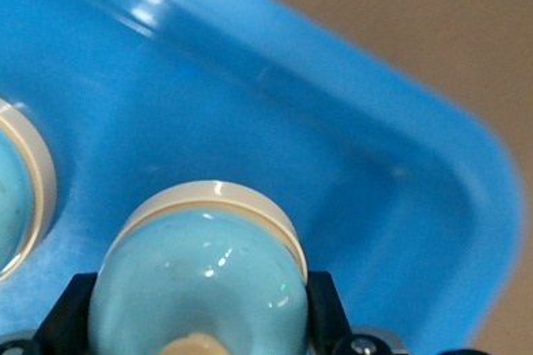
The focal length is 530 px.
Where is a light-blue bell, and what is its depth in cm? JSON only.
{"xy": [204, 278], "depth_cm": 12.0}
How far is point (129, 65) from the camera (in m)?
0.169
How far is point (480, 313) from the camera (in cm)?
15.6
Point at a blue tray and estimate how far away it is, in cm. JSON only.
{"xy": [204, 31], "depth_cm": 15.0}
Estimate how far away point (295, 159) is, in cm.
17.5
